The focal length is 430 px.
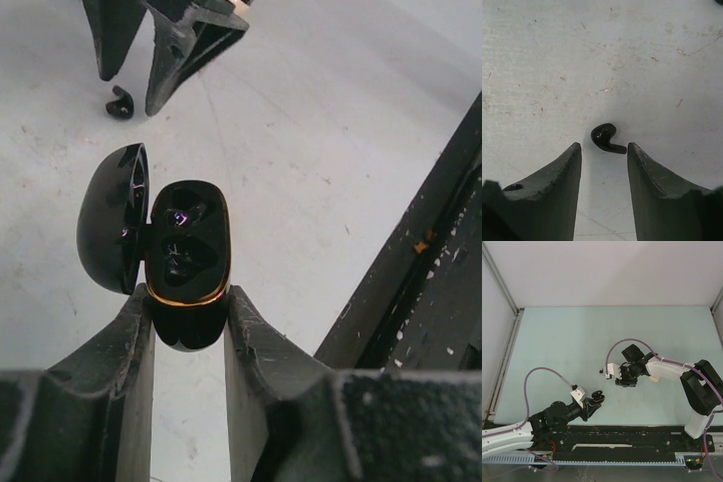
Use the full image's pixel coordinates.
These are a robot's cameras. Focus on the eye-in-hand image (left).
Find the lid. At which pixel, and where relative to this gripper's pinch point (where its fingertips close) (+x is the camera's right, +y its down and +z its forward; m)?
(112, 216), offset (-0.017, -0.024, -0.041)

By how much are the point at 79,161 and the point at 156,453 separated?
170mm

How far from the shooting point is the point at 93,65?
11.65 inches

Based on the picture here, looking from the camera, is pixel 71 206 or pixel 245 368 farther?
pixel 71 206

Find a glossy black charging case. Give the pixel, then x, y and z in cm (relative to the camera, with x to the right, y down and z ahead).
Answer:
(188,246), at (-1.5, 0.2, 12.0)

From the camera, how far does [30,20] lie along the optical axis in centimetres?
29.8

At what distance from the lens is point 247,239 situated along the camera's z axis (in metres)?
0.267

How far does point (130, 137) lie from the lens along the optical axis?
0.907 ft

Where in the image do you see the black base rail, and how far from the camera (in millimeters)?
(465, 252), 314 millimeters

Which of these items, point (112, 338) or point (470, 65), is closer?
point (112, 338)

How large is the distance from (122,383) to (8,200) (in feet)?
0.660

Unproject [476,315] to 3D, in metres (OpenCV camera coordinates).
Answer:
(0.150, 0.048, 0.289)

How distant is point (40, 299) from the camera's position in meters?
0.212

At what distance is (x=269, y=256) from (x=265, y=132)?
0.328 feet

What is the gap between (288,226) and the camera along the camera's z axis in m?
0.282

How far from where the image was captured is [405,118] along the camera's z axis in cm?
37.0

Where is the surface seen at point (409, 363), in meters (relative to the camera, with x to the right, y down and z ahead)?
(0.097, 0.071, 0.258)

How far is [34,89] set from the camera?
271mm

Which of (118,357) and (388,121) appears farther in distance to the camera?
(388,121)

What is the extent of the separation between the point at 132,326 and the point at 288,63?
0.313m
